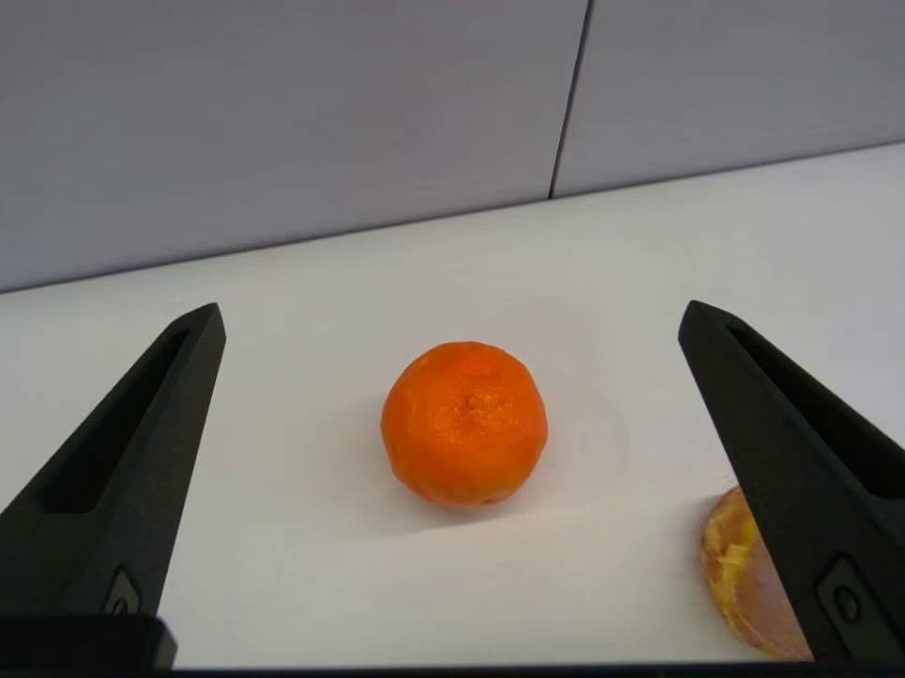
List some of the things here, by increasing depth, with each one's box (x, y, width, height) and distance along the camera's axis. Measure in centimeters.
round yellow-brown object: [700, 487, 112, 173]; 24.9 cm
orange fruit: [381, 342, 167, 165]; 25.3 cm

